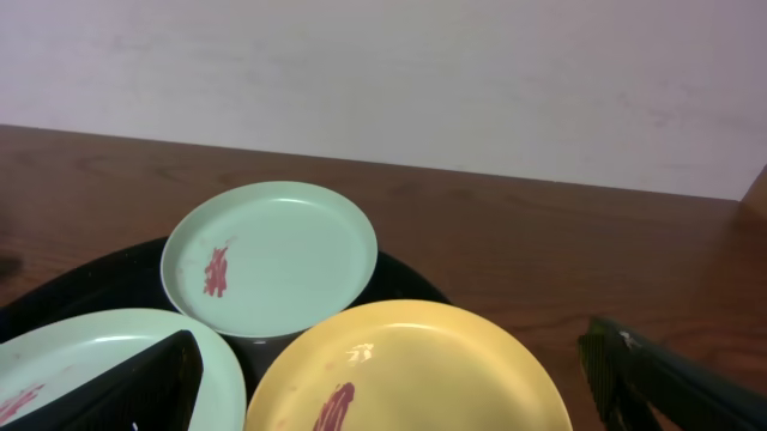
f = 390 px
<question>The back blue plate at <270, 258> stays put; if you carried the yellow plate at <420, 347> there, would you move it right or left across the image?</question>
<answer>left</answer>
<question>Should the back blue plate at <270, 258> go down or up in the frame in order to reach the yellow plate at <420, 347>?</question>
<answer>down</answer>
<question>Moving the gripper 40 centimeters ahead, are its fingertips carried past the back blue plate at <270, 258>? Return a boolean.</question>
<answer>True</answer>
